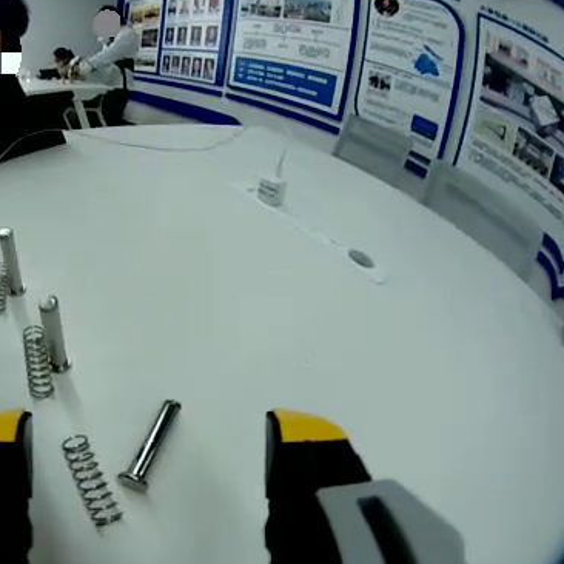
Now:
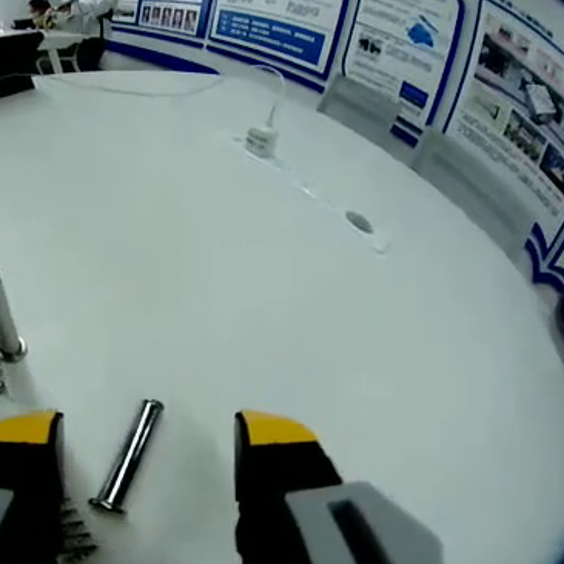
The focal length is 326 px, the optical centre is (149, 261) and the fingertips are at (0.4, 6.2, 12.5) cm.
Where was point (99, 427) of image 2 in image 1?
[128, 424]
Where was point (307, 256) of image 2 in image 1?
[310, 291]
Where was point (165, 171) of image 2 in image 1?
[186, 223]
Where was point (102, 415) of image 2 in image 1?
[131, 412]
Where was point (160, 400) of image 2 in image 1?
[179, 401]
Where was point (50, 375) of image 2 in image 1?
[89, 384]
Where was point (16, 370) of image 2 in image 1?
[62, 379]
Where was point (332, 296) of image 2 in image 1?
[331, 324]
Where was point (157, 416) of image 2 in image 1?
[176, 413]
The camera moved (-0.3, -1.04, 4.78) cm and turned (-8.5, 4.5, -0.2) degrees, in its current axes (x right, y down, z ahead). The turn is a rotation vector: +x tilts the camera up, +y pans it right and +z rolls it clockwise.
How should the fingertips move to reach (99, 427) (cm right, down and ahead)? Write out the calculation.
Match in image 1: (128, 424)
Lens distortion: noticeable, but triangulation still works here
With the camera's turn undone = (128, 424) rotated by (8.5, -4.5, 0.2) degrees = (104, 368)
Parallax in y = 368 - 427 = -59 px
Pixels from centre = 368 - 261 = 107 px
Depth = (focal length × move down - pixels from centre × move ahead) / parallax = (326 × (-1.04) - 107 × 4.78) / (-59) = (-339.04 - 511.46) / (-59) = -850.5 / (-59) = 14.4 cm
Right of the camera ≈ -2.5 cm
Down from the camera ≈ 8.2 cm
Offset = (right, down, depth) - fingertips = (-2.5, 8.2, 14.4) - (0.4, 6.2, 12.5) = (-2.9, 2.0, 1.9) cm
If I closed now, would that point be between the fingertips? no
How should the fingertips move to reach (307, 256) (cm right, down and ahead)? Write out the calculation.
Match in image 1: (310, 291)
Lens distortion: noticeable, but triangulation still works here
With the camera's turn undone = (310, 291) rotated by (8.5, -4.5, 0.2) degrees = (279, 243)
Parallax in x = 279 - 307 = -28 px
Pixels from centre = 279 - 149 = 130 px
Depth = (focal length × move right - pixels from centre × move ahead) / parallax = (326 × (-0.3) - 130 × 4.78) / (-28) = (-97.8 - 621.4) / (-28) = -719.2 / (-28) = 25.7 cm
Right of the camera ≈ 13.6 cm
Down from the camera ≈ -0.4 cm
Offset = (right, down, depth) - fingertips = (13.6, -0.4, 25.7) - (0.4, 6.2, 12.5) = (13.2, -6.6, 13.2) cm
If I closed now, would that point be between the fingertips? no
